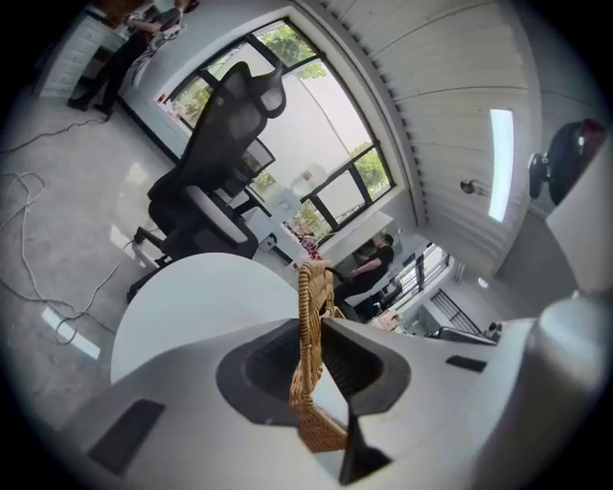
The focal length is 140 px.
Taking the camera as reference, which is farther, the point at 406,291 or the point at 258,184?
the point at 406,291

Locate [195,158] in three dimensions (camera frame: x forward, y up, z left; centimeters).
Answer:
(39.3, 32.0, 40.4)

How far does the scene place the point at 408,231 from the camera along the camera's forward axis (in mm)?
2940

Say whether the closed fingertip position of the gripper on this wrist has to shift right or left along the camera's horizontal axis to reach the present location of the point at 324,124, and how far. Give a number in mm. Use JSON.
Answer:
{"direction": "right", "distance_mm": 233}

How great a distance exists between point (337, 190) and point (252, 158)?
1495 millimetres

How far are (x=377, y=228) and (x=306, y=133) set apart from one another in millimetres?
1841

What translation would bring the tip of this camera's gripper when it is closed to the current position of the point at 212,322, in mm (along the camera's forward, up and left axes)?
(66, -59, 150)

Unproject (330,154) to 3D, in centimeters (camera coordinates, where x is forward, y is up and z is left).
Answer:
(208.4, 149.6, -36.1)

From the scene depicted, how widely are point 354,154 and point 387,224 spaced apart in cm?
129.8

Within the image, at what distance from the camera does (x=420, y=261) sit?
4080 mm

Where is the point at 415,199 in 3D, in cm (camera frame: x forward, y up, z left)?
(240.7, 94.5, -210.8)

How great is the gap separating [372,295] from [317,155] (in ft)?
10.149

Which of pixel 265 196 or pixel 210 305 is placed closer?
pixel 210 305

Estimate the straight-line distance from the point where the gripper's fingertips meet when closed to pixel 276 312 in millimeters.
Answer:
240

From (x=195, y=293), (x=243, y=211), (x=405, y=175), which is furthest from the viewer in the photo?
(x=405, y=175)

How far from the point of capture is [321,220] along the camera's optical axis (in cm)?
264.7

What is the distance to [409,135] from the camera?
1.673m

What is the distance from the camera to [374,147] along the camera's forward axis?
2.100m

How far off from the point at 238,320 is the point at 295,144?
7.747 ft

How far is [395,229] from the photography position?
7.258ft

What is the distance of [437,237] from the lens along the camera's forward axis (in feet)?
8.256

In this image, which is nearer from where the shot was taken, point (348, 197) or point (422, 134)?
point (422, 134)

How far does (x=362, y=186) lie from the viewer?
244.6 centimetres

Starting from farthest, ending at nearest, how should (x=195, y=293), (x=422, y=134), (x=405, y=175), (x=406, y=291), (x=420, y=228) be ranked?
(x=406, y=291)
(x=420, y=228)
(x=405, y=175)
(x=422, y=134)
(x=195, y=293)

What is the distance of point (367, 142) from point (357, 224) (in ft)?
4.879

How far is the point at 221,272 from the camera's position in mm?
249

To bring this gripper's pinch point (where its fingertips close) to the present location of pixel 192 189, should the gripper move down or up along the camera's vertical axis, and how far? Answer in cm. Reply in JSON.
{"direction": "up", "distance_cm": 21.3}
